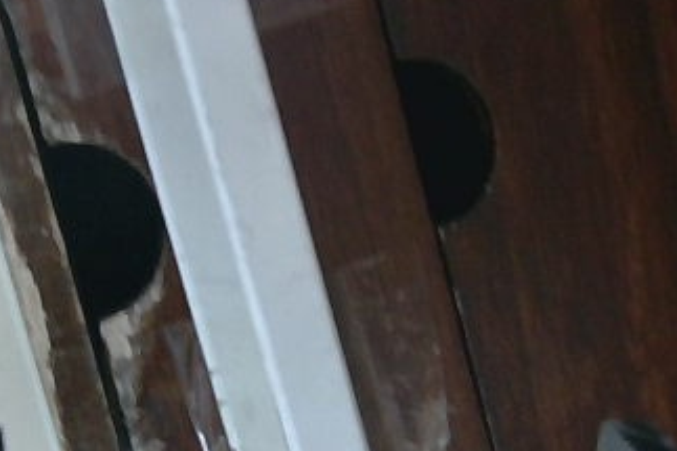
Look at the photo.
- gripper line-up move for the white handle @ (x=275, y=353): Left 0.3 cm; up 0.1 cm.
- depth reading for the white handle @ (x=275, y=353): 18.4 cm.
